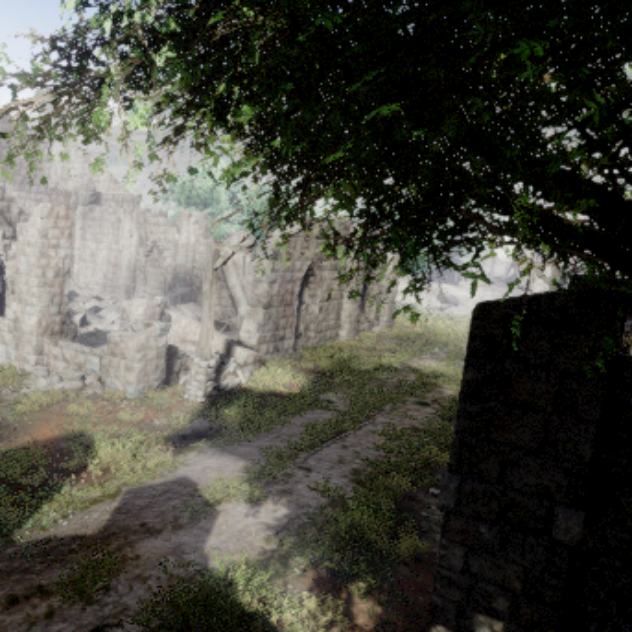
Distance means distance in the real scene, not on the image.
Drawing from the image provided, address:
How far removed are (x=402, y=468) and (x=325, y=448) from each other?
1.90 m

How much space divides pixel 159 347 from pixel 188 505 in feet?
25.4

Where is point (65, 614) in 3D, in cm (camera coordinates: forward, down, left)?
(746, 394, 331)

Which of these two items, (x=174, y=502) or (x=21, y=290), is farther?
(x=21, y=290)

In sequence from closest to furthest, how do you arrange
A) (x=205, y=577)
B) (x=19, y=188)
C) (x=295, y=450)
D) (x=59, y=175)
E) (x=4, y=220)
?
(x=205, y=577)
(x=295, y=450)
(x=4, y=220)
(x=19, y=188)
(x=59, y=175)

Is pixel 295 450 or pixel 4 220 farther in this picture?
pixel 4 220

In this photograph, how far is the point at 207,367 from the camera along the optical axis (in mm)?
17076

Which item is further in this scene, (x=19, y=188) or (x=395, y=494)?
(x=19, y=188)

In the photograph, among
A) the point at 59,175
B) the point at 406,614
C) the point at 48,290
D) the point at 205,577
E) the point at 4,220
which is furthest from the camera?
the point at 59,175

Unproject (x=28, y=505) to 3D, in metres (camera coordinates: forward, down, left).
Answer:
(10.01, 3.41, 5.16)

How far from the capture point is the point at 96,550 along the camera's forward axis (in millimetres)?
8959

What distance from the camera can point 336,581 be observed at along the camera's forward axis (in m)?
9.26

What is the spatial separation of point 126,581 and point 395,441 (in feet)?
28.2

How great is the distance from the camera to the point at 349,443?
15064 mm

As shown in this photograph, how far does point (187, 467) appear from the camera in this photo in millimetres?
12266

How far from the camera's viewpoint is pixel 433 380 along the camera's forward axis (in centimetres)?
2247

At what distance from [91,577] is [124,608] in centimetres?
86

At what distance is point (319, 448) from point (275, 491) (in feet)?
9.34

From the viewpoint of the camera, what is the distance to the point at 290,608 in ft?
26.4

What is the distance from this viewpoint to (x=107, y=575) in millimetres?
8418

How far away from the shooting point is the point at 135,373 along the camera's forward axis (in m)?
16.7

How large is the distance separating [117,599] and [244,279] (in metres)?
24.8

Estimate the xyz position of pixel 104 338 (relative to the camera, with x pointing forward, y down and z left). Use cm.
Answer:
(2445, 98, 920)
